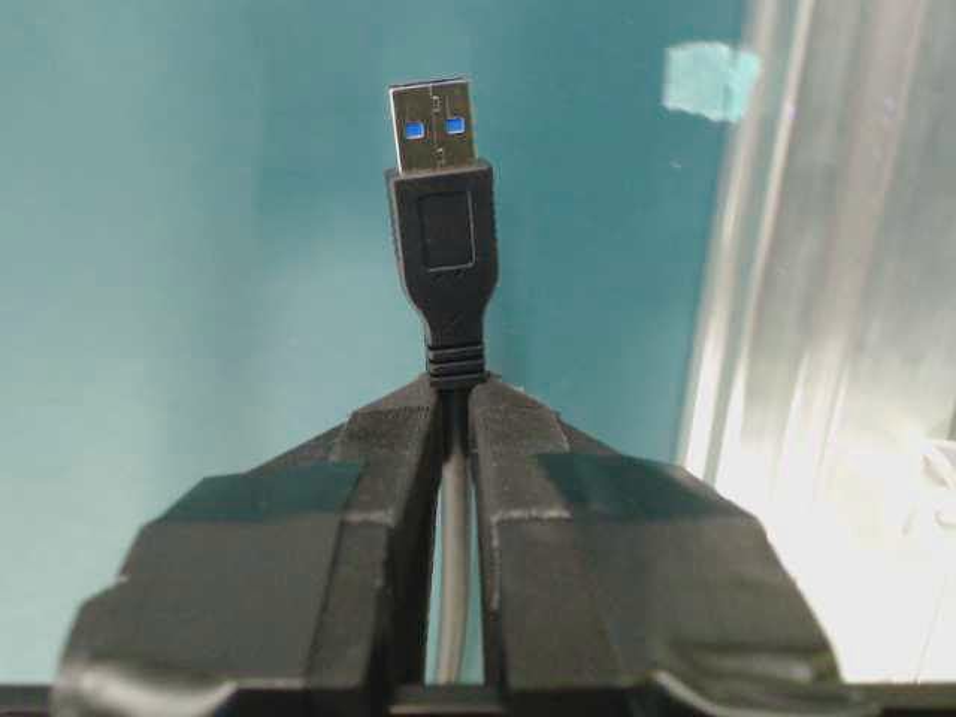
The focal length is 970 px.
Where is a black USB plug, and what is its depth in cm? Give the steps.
Position in the image: (439, 187)
Endpoints: (428, 82), (464, 386)
Span in pixels = sqrt((464 - 428)^2 + (386 - 82)^2) = 306 px
Physical span: about 4.7 cm
Distance = focal length * physical span / span in pixels = 970 * 4.7 / 306 = 14.9 cm
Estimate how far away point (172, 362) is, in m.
0.194
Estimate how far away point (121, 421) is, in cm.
19.8
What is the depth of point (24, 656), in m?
0.218
